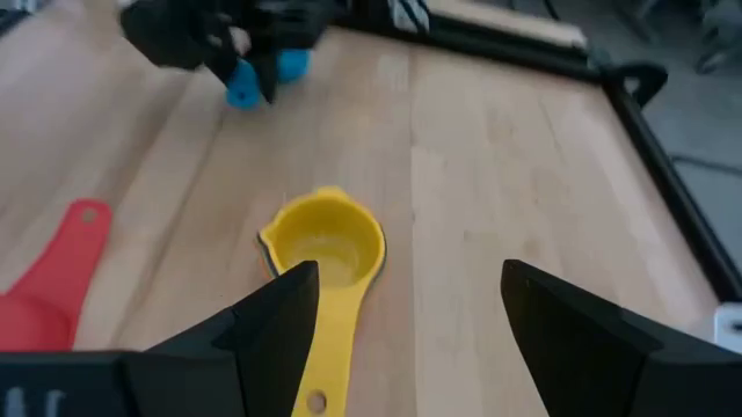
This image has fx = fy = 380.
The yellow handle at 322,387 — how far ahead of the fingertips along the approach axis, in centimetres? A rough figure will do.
5 cm
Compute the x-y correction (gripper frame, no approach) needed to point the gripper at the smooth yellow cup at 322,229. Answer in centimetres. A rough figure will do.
left 5 cm, down 5 cm
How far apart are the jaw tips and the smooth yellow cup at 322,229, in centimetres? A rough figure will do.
16 cm
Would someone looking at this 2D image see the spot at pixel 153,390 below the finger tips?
yes
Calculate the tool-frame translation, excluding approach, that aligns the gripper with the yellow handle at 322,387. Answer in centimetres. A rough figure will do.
left 4 cm, down 9 cm
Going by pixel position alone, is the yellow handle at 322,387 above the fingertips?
no
